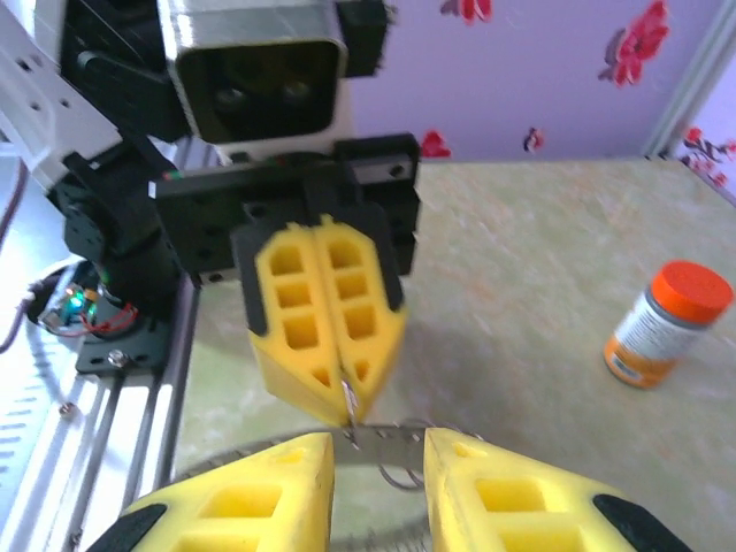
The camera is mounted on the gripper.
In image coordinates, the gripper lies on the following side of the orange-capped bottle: left.
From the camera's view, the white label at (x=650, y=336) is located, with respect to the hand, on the right.
